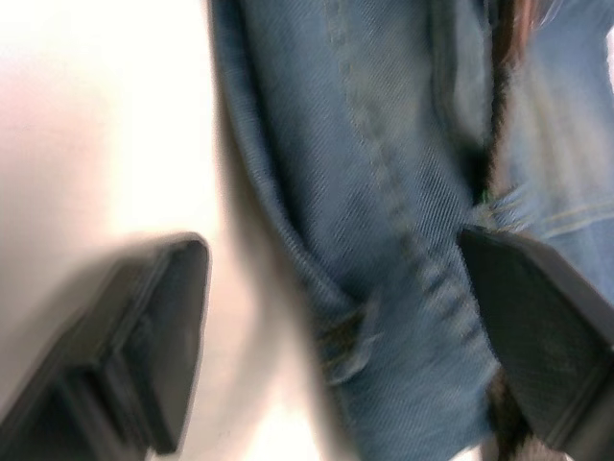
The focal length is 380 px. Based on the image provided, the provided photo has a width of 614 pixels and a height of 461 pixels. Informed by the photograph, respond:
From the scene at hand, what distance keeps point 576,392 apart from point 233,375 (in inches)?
2.93

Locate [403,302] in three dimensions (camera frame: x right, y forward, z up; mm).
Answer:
(30, 115, -23)

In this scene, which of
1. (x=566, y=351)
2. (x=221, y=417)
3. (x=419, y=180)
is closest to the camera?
(x=566, y=351)

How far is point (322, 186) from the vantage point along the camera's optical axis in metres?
0.109

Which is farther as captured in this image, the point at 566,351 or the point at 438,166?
the point at 438,166

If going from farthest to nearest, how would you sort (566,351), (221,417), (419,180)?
(419,180) > (221,417) > (566,351)

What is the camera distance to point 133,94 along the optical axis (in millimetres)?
99

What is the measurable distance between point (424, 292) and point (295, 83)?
0.244 feet

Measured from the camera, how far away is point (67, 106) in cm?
9.0

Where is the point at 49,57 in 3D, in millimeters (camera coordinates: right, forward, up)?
(-62, 90, 41)

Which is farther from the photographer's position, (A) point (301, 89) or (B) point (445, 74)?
(B) point (445, 74)

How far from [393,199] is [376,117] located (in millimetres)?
32

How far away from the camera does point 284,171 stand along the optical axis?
0.109 meters

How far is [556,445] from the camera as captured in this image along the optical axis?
6.8 centimetres

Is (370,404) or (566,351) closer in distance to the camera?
(566,351)

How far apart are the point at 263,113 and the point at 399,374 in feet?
0.281

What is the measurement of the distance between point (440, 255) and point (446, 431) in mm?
55

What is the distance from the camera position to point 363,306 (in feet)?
0.363

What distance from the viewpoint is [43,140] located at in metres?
0.086

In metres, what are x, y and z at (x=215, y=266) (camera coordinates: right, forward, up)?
(-0.024, 0.101, -0.011)

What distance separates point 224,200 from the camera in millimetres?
104

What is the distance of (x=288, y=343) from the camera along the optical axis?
0.351ft

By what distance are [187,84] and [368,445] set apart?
4.57 inches
